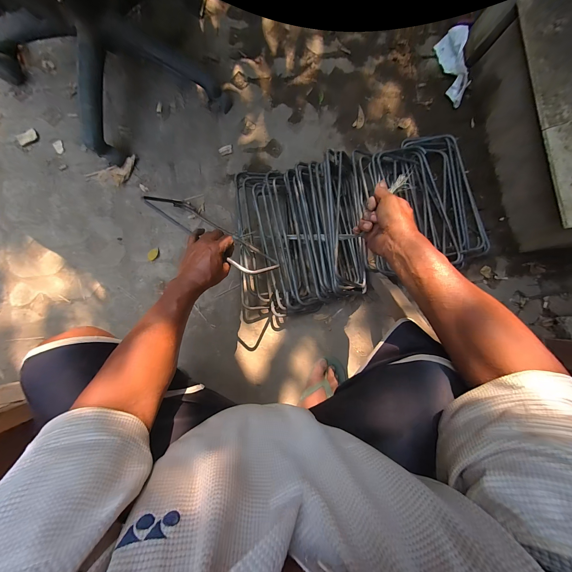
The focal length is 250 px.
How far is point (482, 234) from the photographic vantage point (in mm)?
689

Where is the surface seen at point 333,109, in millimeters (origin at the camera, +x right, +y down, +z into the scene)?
(143, -531, 741)

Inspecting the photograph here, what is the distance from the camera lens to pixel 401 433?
33.0 cm

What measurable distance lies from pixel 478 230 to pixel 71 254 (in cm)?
112.8

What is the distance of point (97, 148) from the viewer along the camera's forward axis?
630 millimetres

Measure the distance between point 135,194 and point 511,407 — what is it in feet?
2.885

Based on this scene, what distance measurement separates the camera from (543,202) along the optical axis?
0.630 metres

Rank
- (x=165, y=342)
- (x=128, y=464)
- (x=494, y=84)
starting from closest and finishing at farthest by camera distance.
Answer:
(x=128, y=464)
(x=165, y=342)
(x=494, y=84)

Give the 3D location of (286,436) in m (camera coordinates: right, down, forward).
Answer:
(0.001, 0.185, 0.303)

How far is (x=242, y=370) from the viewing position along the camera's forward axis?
0.680 meters

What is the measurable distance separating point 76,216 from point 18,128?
285 millimetres

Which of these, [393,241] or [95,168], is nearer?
[393,241]

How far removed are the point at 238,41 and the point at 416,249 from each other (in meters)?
0.849

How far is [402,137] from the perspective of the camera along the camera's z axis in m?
0.743

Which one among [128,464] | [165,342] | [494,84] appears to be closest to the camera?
[128,464]

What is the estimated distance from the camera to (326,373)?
66.9cm

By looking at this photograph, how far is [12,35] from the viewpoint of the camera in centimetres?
60.4

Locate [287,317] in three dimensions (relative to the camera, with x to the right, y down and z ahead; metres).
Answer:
(0.005, 0.090, 0.701)

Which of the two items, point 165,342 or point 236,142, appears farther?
point 236,142

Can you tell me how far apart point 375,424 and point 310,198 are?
50.6 centimetres

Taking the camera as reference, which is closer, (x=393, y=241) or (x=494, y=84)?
(x=393, y=241)

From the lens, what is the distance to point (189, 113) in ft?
2.369

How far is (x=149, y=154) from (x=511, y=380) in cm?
90.7
